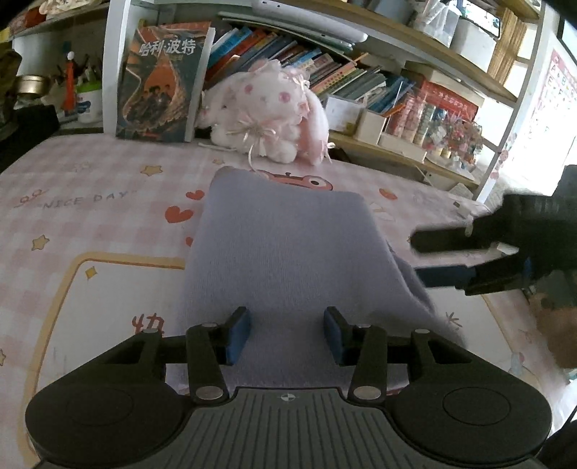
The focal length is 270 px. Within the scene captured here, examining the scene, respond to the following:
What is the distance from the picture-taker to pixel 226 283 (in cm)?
16.6

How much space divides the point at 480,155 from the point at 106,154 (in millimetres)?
902

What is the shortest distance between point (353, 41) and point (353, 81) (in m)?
0.130

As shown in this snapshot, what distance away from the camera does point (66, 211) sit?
0.823 ft

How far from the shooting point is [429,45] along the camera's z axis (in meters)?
0.378

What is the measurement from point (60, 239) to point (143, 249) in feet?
0.361

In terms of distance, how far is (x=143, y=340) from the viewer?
0.079m

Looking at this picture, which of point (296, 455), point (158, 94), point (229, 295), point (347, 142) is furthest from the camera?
point (347, 142)

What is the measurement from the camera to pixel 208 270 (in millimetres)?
173

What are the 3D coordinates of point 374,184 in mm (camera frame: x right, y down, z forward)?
(163, -124, 488)

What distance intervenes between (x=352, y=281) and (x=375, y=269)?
0.023 m

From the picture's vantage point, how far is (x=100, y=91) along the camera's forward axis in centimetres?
42.5

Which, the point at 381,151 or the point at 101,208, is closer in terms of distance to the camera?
the point at 101,208

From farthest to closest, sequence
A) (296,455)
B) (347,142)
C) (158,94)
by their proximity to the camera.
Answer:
(347,142)
(158,94)
(296,455)

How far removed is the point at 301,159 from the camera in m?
0.474

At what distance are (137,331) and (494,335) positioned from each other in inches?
15.39

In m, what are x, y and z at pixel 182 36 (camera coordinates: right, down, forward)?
(-0.188, -0.374, 0.335)

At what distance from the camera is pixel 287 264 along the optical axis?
18.1 centimetres

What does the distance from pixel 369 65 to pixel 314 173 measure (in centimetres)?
33.6

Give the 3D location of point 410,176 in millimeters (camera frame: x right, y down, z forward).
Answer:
(307, -183, 617)

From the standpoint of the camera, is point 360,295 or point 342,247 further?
point 342,247

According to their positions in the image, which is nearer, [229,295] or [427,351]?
[427,351]

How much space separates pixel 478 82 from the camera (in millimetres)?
461
